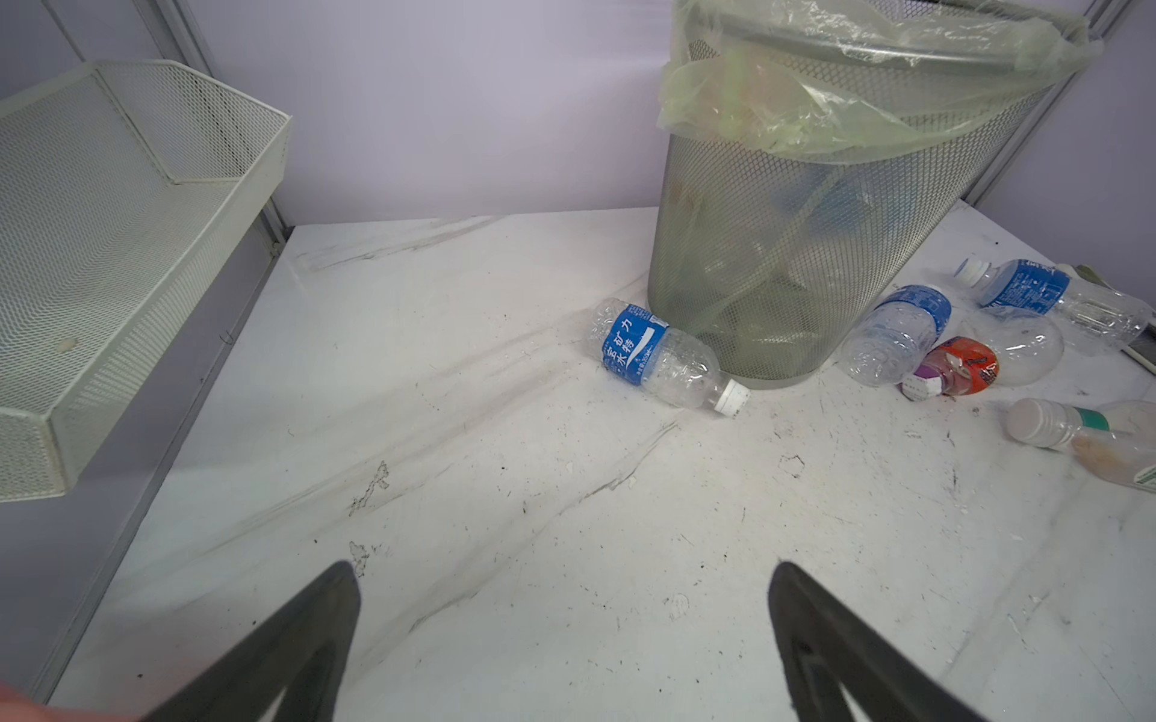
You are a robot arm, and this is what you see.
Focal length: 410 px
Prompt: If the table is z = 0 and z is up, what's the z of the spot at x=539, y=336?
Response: 0 mm

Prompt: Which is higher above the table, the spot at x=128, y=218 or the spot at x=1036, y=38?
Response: The spot at x=1036, y=38

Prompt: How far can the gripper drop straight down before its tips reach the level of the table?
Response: 229 mm

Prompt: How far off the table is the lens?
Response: 333 mm

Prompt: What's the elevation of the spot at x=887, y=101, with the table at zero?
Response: 262 mm

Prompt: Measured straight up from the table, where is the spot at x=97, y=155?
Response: 184 mm

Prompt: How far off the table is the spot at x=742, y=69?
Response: 263 mm

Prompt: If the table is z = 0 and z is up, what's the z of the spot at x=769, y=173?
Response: 210 mm

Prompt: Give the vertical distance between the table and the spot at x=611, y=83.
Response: 160 mm

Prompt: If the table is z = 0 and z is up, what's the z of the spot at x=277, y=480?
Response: 0 mm

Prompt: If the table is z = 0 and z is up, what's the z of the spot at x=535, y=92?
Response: 151 mm

